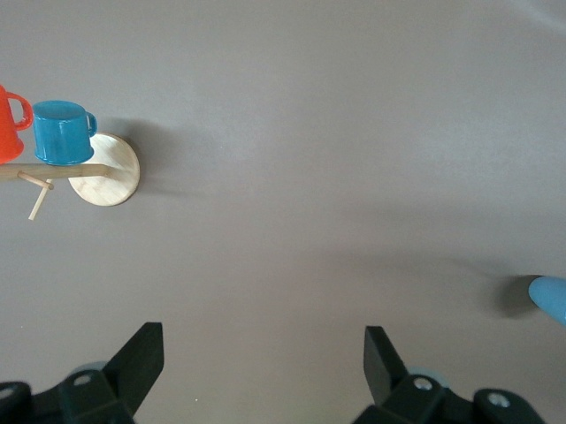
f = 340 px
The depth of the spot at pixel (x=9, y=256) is 25.8 inches.
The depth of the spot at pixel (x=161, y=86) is 23.6 inches.
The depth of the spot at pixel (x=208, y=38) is 23.1 inches.
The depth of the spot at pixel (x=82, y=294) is 26.0 inches.
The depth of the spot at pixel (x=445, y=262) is 24.7 inches.
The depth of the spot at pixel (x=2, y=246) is 25.7 inches.
